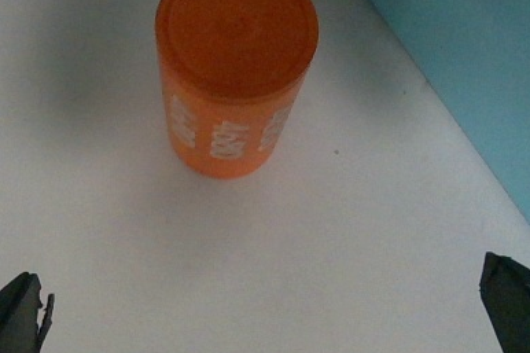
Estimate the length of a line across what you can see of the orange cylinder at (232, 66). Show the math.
True span ≈ 4.1 cm
Opposite edges: (156, 35), (296, 93)
Apparent span = sqrt((296 - 156)^2 + (93 - 35)^2) = 152 px
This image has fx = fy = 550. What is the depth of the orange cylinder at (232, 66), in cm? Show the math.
Depth = focal length * true span / apparent span = 550 * 4.1 / 152 = 14.8 cm
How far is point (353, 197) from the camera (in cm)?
21.9
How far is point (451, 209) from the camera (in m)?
0.217
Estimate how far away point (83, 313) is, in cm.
20.1
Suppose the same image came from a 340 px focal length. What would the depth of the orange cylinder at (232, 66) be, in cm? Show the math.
Depth = focal length * true span / apparent span = 340 * 4.1 / 152 = 9.2 cm
